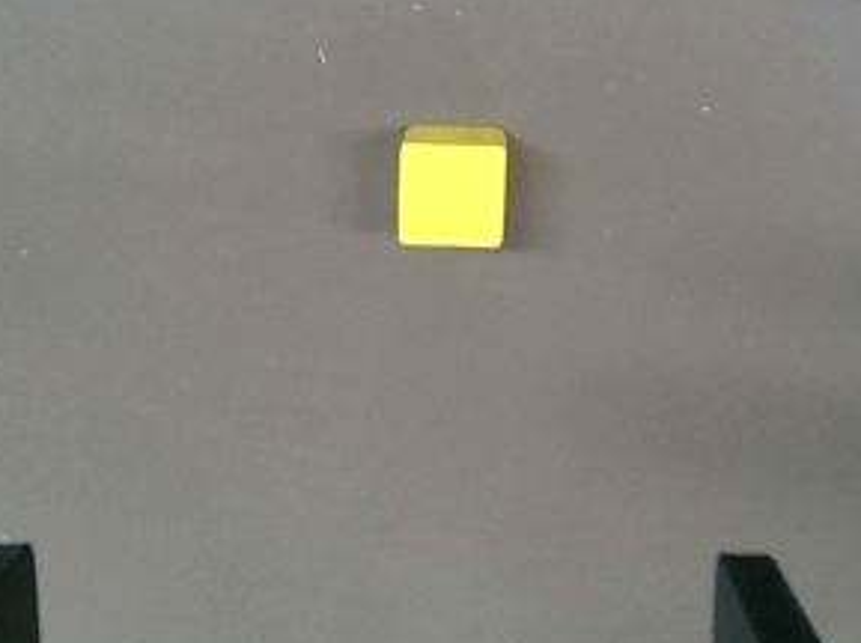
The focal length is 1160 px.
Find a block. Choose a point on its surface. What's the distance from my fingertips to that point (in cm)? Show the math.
Where the fingertips would meet: at (387, 581), depth ≈ 16.4 cm
Block: at (451, 171), depth ≈ 54.0 cm
Forward = object depth − fingertip depth = 54.0 − 16.4 = 37.6 cm
Right of the fingertips ≈ 0.5 cm
Down from the fingertips ≈ -5.6 cm
Straight-line distance = √(forward² + right² + down²) = √(37.6² + 0.5² + (-5.6)²) = 38.0 cm
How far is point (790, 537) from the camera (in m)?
0.622
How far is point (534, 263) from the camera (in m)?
0.600
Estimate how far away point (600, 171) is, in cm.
58.8
